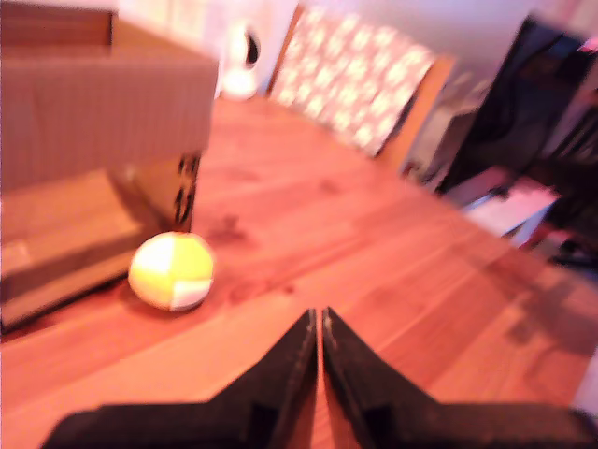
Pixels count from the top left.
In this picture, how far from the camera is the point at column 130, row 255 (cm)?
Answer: 34.4cm
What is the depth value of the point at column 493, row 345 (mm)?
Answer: 386mm
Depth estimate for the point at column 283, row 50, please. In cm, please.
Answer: 77.9cm
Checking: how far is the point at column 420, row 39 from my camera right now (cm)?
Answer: 112.9cm
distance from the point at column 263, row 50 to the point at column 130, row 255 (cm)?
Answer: 51.5cm
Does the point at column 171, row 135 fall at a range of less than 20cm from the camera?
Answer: nope
